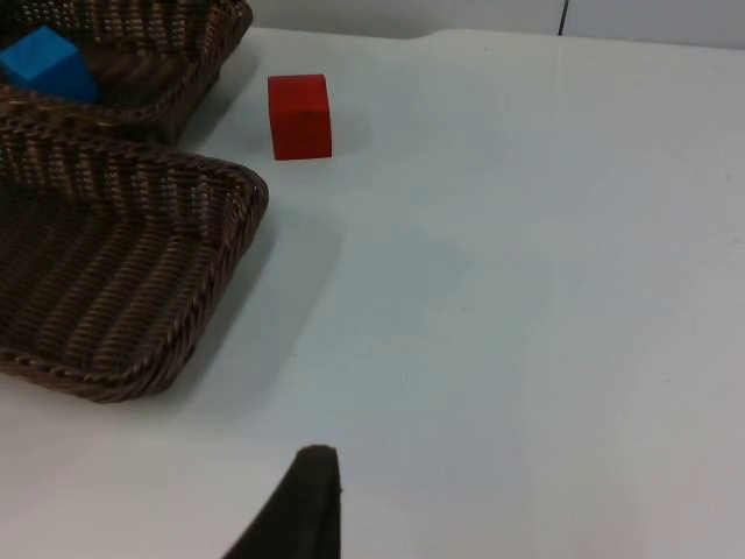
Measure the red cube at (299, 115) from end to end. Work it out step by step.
Real size ≈ 6.6 cm
Edges: (297, 76), (303, 159)
Size in pixels = sqrt((303 - 297)^2 + (159 - 76)^2) = 83 px
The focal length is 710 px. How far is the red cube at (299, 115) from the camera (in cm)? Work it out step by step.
Depth = focal length * real size / size in pixels = 710 * 6.6 / 83 = 56.5 cm
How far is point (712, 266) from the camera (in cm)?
51.8
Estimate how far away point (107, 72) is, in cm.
65.1
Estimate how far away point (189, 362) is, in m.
0.465
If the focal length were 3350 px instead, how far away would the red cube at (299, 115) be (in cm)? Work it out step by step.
Depth = focal length * real size / size in pixels = 3350 * 6.6 / 83 = 266.4 cm
